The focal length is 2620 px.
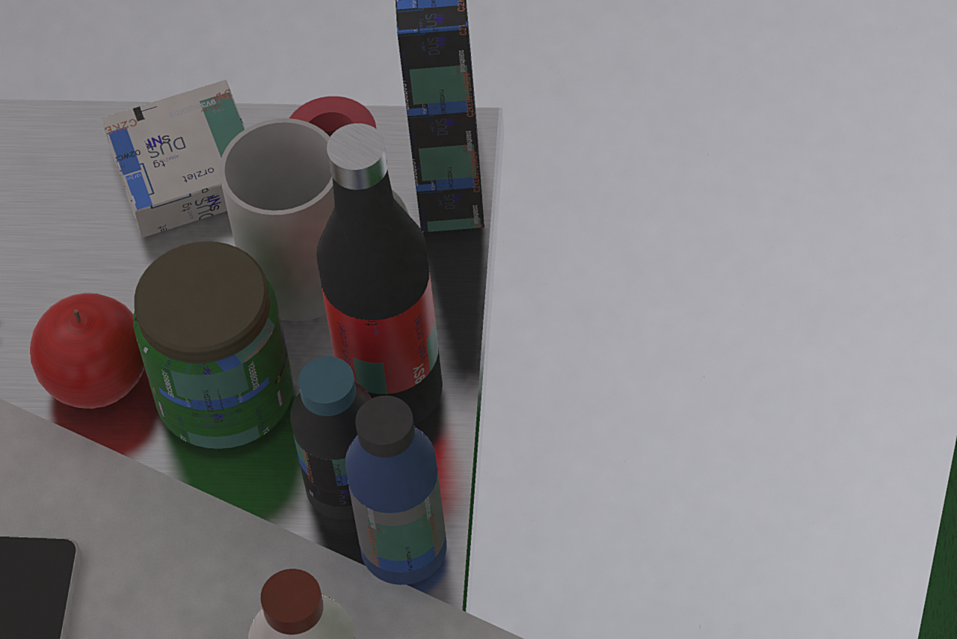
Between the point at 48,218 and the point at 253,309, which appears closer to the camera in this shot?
the point at 253,309

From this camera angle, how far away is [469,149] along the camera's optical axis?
1.530m

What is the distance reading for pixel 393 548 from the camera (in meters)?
1.427

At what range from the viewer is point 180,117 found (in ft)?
5.318

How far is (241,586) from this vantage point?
1.467m

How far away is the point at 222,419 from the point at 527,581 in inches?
39.15

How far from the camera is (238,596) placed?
1.463 m

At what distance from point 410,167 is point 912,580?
0.973 meters

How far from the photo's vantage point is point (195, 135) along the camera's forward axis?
161.2 centimetres

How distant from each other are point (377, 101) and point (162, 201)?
1199mm

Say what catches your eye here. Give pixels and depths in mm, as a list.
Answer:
- bottle (395, 494): 1382 mm
- mug (282, 182): 1559 mm

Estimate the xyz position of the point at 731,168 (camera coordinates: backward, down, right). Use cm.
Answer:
(-269.7, -15.5, 26.1)

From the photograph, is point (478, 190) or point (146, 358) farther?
point (478, 190)

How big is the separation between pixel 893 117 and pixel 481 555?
66.2 cm

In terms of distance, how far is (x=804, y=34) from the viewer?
2.791m

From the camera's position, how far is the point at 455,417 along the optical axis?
59.92 inches

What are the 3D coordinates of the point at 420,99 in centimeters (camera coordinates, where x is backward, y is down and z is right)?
(-148.9, -12.5, -3.3)

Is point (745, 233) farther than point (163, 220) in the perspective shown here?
Yes
